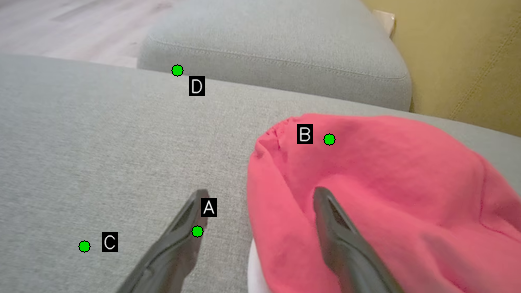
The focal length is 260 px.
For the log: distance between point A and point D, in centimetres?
46.7 cm
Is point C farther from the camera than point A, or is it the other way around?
Point C
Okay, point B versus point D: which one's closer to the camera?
Point B
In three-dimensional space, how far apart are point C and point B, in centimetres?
14.5 cm
